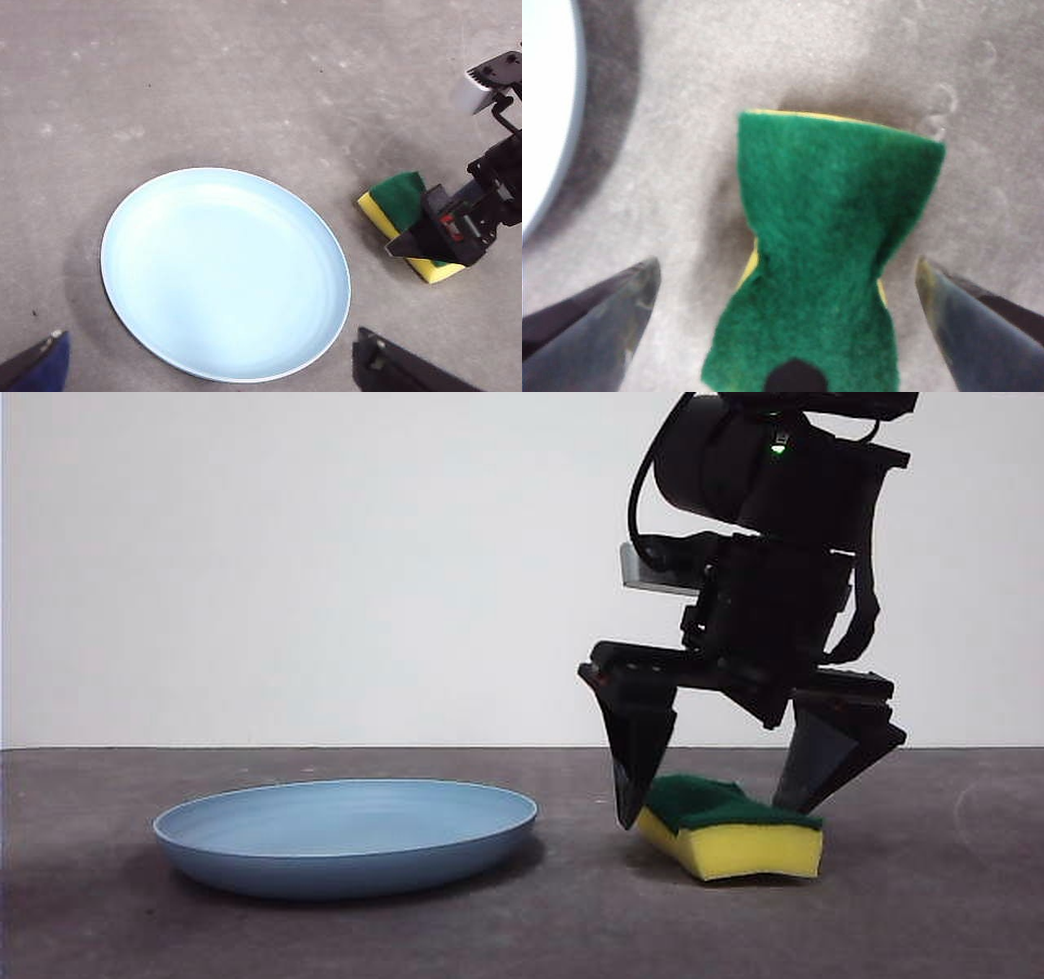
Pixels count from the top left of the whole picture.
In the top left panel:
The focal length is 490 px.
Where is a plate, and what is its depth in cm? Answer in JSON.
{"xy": [225, 270], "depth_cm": 41.0}
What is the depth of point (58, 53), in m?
0.547
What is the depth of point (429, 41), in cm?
73.4
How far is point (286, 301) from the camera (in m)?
0.402
